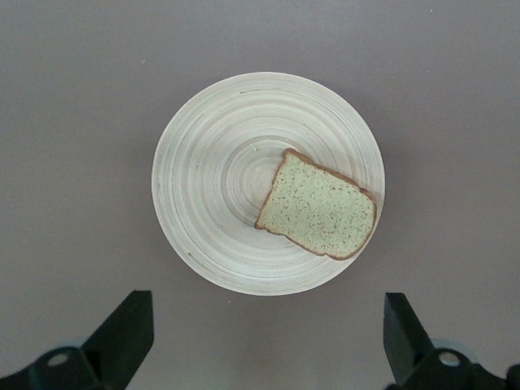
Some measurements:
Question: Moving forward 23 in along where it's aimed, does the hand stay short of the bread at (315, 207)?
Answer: No

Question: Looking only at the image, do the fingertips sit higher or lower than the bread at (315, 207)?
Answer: Lower

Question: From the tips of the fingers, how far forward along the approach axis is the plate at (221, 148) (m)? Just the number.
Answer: 0.353

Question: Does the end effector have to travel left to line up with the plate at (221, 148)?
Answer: Yes

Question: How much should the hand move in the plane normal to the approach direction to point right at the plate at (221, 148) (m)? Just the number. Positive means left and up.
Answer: (0.086, 0.037)

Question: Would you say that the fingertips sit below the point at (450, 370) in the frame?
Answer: No

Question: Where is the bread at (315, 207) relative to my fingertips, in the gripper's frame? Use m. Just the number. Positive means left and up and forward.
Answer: (-0.036, -0.040, 0.340)

